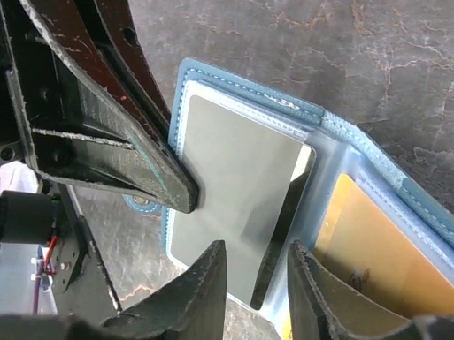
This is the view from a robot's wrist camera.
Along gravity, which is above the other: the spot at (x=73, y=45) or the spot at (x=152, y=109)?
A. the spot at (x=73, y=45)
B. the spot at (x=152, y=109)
A. the spot at (x=73, y=45)
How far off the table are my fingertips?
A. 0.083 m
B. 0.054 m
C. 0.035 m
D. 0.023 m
B. 0.054 m
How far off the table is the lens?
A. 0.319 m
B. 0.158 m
B. 0.158 m
